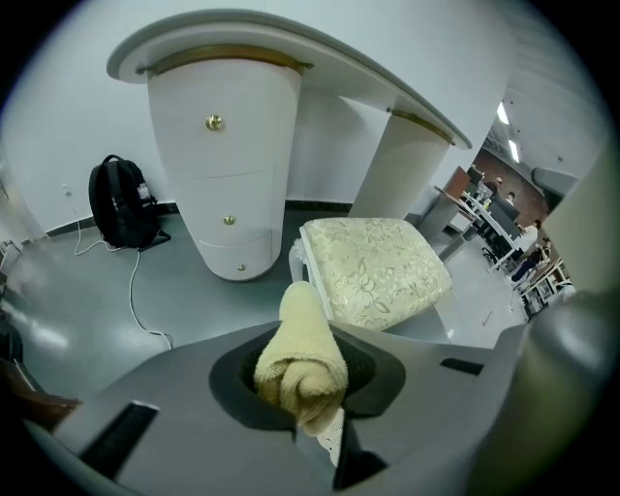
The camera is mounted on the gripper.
Query: Estimate how far from the lens the seat seen at (x=373, y=266) is. A rough figure will do.
Result: Around 249 millimeters
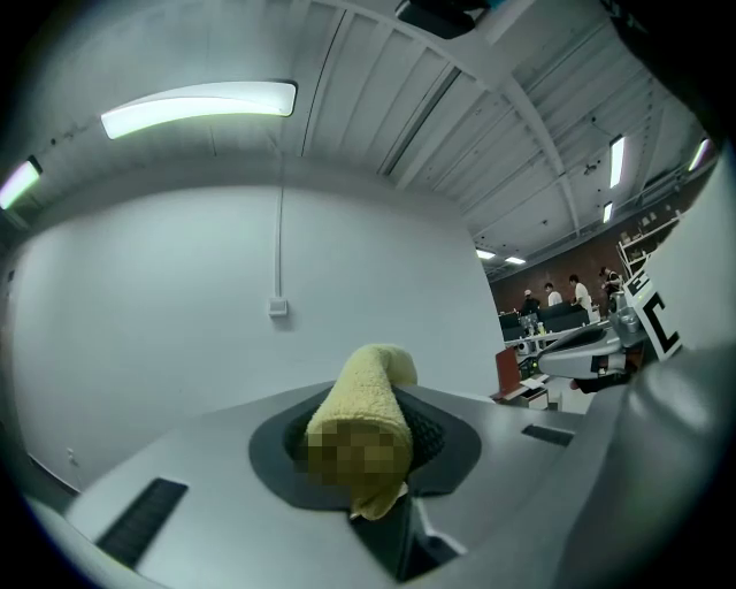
Query: Estimate how far from the lens the rolled cloth seen at (x=369, y=413) is. A rough figure will do.
Result: Around 51 millimeters
